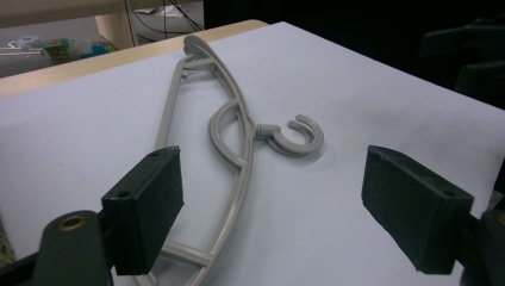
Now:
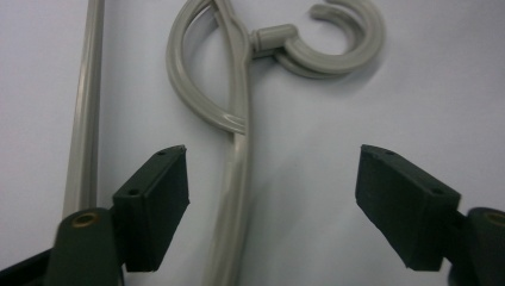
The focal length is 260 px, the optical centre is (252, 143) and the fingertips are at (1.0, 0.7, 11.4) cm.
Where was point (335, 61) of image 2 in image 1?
[299, 146]
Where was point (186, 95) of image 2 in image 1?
[217, 145]
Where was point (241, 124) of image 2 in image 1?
[246, 164]
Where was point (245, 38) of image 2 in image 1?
[253, 126]
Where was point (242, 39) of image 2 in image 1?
[251, 127]
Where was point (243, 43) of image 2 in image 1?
[251, 129]
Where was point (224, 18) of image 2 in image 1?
[243, 115]
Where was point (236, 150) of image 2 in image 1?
[241, 176]
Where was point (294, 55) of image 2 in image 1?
[277, 140]
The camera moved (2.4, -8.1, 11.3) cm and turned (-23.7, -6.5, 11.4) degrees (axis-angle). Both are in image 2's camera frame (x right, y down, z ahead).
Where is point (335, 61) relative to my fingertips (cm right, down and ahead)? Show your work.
Match in image 1: (299, 146)
Lens distortion: small
Corrected for the turn = (299, 146) rotated by (23.7, 6.5, -11.4) degrees = (325, 17)
Parallax in y = 17 - 61 = -44 px
Pixels from centre = 17 - 143 = -126 px
Depth = (focal length * move down - pixels from centre * move ahead) / parallax = (260 * (-8.1) - (-126) * 11.3) / (-44) = (-2106 - (-1423.8)) / (-44) = -682.2 / (-44) = 15.5 cm
Right of the camera = (x - centre x) * depth / focal length = (335 - 252) * 15.5 / 260 = 4.9 cm
Down from the camera = (y - centre y) * depth / focal length = (61 - 143) * 15.5 / 260 = -4.9 cm
Offset = (right, down, depth) - fingertips = (4.9, -4.9, 15.5) - (1.0, 0.7, 11.4) = (3.9, -5.6, 4.1) cm
Between the fingers? no
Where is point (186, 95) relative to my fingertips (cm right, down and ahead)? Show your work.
Match in image 1: (217, 145)
Lens distortion: small
Corrected for the turn = (217, 145) rotated by (23.7, 6.5, -11.4) degrees = (235, 37)
Parallax in y = 37 - 95 = -58 px
Pixels from centre = 37 - 143 = -106 px
Depth = (focal length * move down - pixels from centre * move ahead) / parallax = (260 * (-8.1) - (-106) * 11.3) / (-58) = (-2106 - (-1197.8)) / (-58) = -908.2 / (-58) = 15.7 cm
Right of the camera = (x - centre x) * depth / focal length = (186 - 252) * 15.7 / 260 = -4.0 cm
Down from the camera = (y - centre y) * depth / focal length = (95 - 143) * 15.7 / 260 = -2.9 cm
Offset = (right, down, depth) - fingertips = (-4.0, -2.9, 15.7) - (1.0, 0.7, 11.4) = (-5.0, -3.6, 4.3) cm
Between the fingers? no
